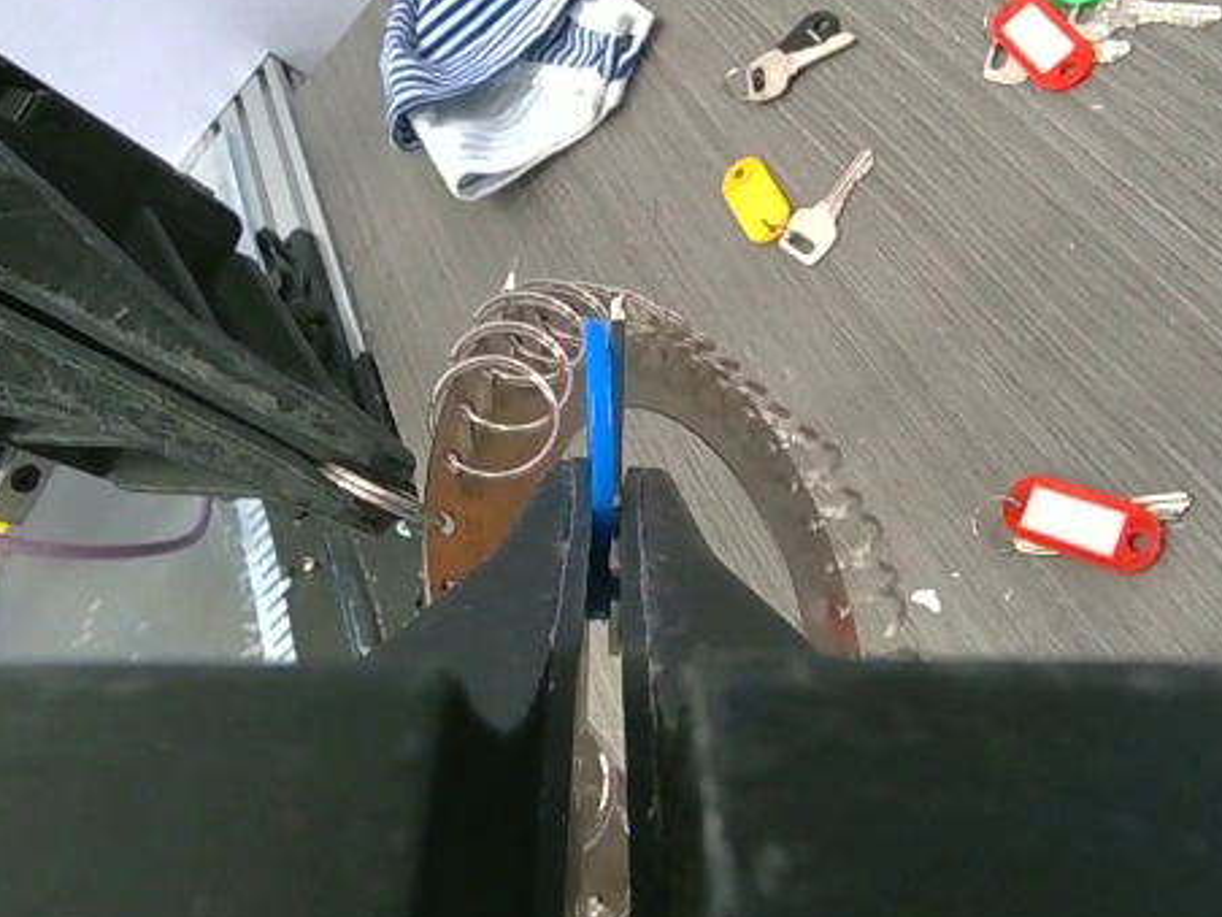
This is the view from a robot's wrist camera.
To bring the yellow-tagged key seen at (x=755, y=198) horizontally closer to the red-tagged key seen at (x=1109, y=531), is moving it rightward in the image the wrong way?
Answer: no
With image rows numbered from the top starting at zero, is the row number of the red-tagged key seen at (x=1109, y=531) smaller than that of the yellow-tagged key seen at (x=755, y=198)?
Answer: no
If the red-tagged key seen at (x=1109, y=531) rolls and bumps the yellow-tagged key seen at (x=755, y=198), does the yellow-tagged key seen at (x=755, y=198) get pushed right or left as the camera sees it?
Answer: left
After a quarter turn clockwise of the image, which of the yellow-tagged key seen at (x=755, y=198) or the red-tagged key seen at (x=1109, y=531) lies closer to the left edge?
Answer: the red-tagged key
